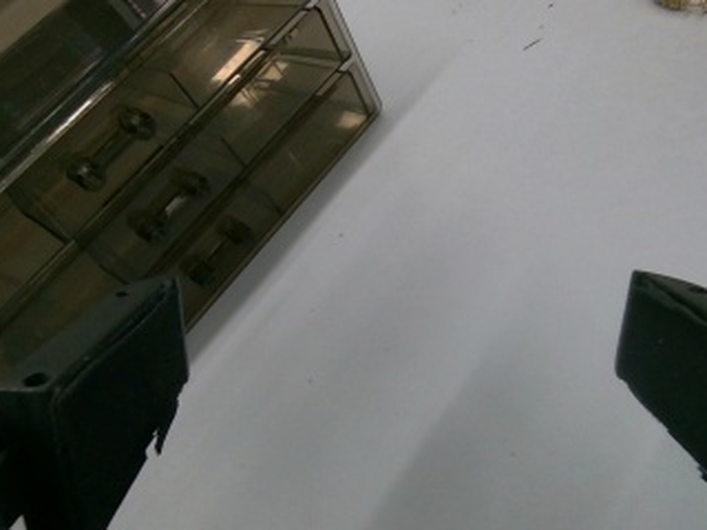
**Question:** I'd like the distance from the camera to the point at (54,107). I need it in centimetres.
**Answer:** 16.3 centimetres

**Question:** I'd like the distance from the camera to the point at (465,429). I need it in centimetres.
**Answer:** 15.4 centimetres

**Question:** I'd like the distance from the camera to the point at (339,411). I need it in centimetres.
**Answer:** 17.5 centimetres

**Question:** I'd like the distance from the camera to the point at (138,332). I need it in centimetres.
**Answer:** 7.3 centimetres

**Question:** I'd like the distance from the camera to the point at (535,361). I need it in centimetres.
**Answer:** 15.8 centimetres

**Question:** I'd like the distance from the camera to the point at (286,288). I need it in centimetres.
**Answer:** 21.8 centimetres

